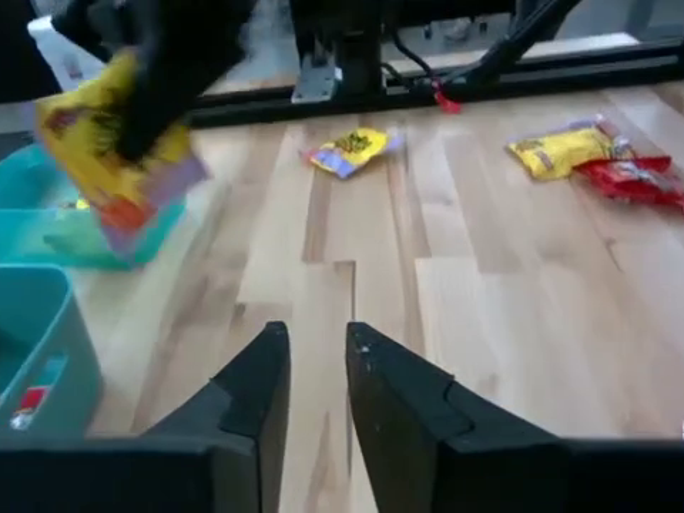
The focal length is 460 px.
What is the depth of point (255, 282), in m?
0.36
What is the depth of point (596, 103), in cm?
48.9
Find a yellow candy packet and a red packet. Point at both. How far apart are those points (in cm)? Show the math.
Yellow candy packet: at (552, 151), depth: about 40.9 cm
Red packet: at (637, 180), depth: about 34.9 cm
Offset across the image: about 4.7 cm
Depth offset = 40.9 - 34.9 = 6.0 cm
Distance = sqrt(offset across the image^2 + depth offset^2) = sqrt(4.7^2 + 6.0^2) = 7.6 cm
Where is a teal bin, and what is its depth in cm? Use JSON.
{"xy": [2, 299], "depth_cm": 29.9}
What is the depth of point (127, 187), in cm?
21.9
